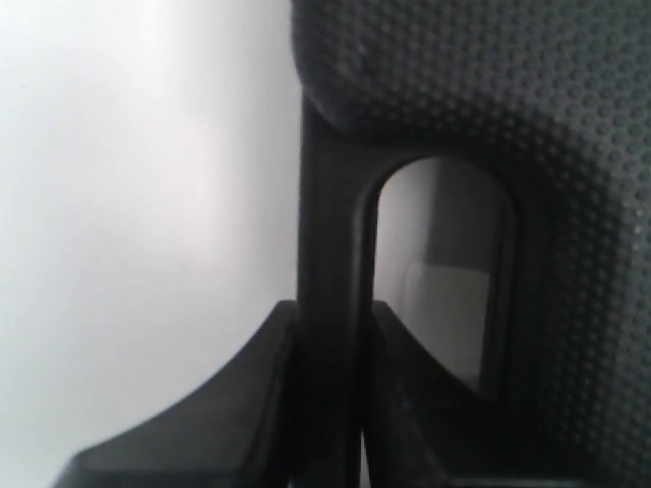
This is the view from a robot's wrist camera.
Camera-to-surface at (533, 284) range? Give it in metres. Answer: approx. 0.074 m
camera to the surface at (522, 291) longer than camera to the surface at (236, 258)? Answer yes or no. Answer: no
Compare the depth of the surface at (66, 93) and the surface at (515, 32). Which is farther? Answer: the surface at (66, 93)
